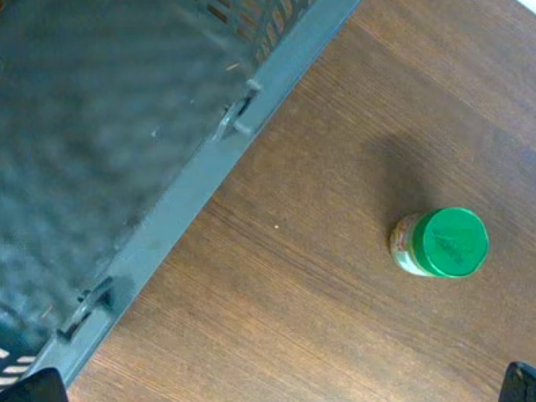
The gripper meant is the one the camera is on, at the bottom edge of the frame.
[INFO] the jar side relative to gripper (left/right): Right
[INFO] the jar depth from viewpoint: 41 centimeters
